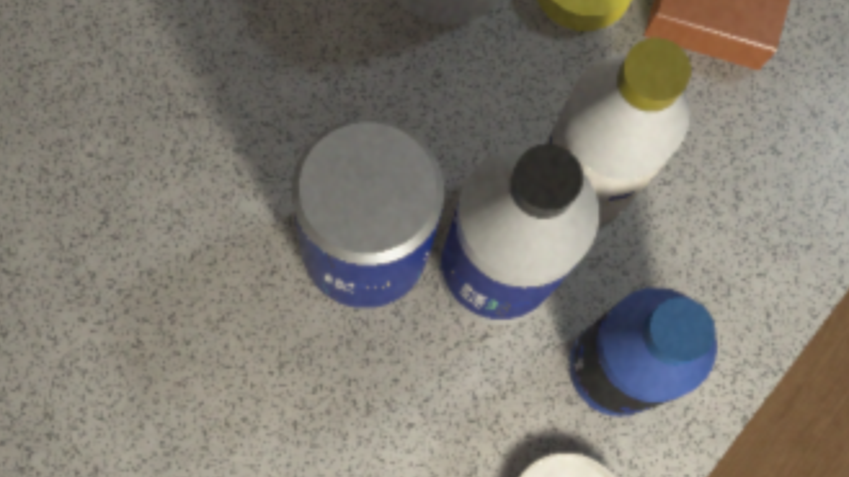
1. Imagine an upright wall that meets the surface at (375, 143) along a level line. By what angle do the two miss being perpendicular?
around 0°
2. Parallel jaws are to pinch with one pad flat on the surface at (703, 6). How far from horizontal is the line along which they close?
around 90°
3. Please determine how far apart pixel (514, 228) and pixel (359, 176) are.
around 8.1 centimeters
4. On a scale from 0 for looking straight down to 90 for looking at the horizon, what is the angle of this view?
around 17°
